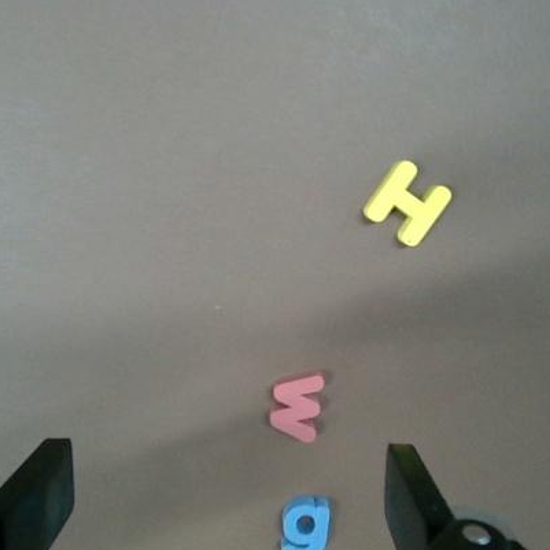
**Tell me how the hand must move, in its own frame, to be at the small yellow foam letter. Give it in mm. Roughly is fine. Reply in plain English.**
70 mm to the right, 88 mm up and 90 mm forward in the gripper frame.

